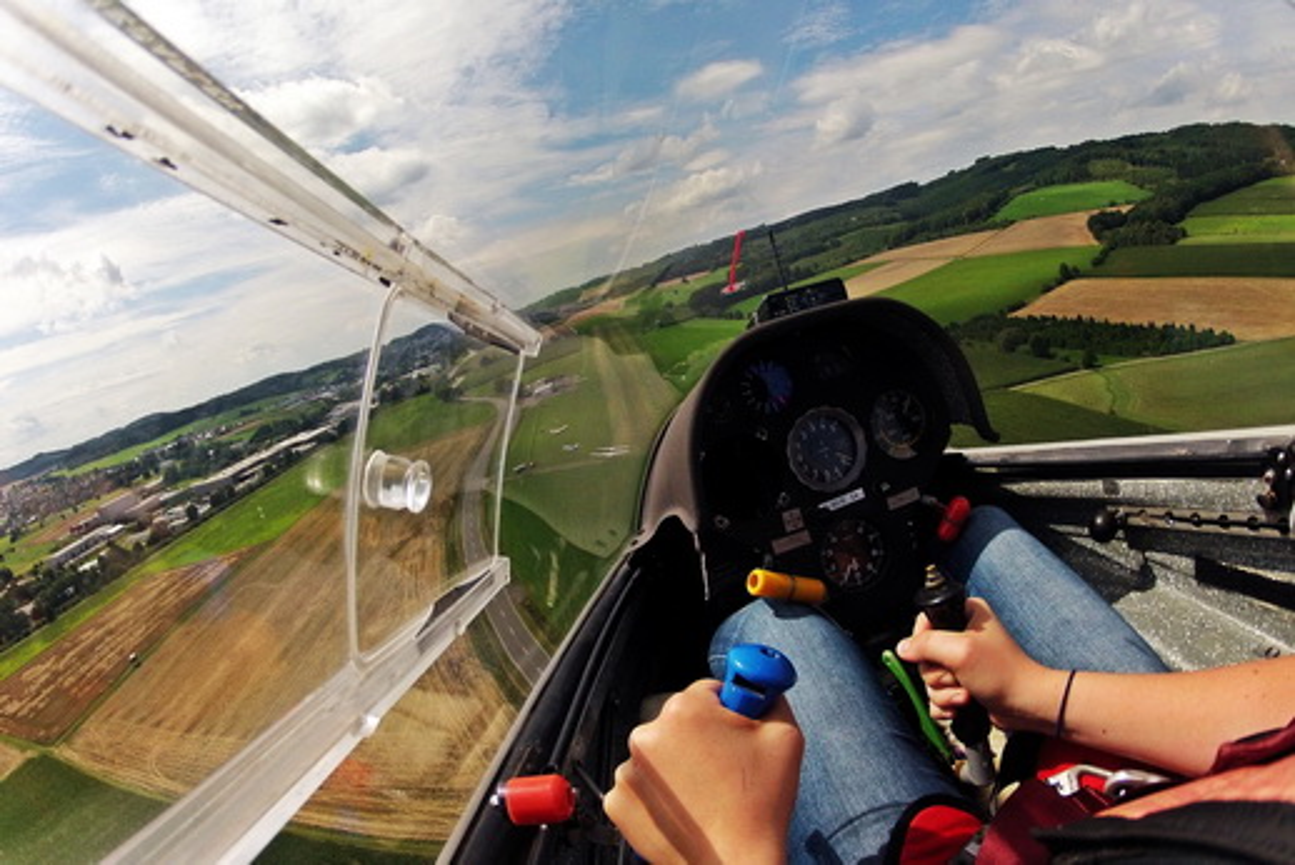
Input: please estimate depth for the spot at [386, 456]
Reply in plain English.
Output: Looking through the camera, the spot at [386, 456] is about 0.470 m away.
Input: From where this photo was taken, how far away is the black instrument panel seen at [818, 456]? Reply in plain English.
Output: The range from the camera to the black instrument panel seen at [818, 456] is 0.920 m.
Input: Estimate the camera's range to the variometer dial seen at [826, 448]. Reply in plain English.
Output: The distance from the camera to the variometer dial seen at [826, 448] is 0.924 m.
